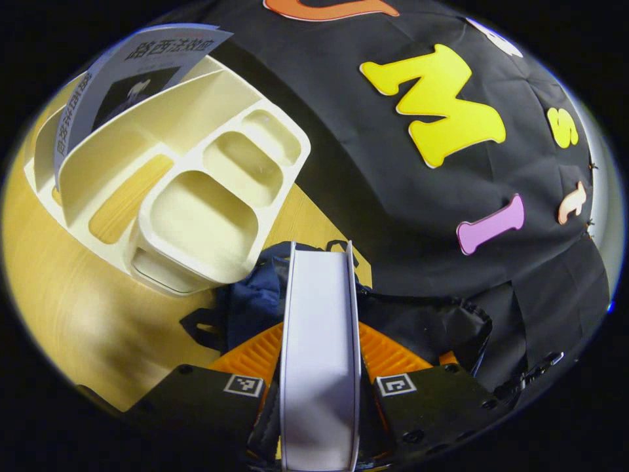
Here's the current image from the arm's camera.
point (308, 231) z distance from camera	54 centimeters
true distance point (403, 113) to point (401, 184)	21 centimeters
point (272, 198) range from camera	20 centimeters
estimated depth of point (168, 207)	14 centimeters
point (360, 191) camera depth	53 centimeters
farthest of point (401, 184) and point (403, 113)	Point (401, 184)
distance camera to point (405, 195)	51 centimeters
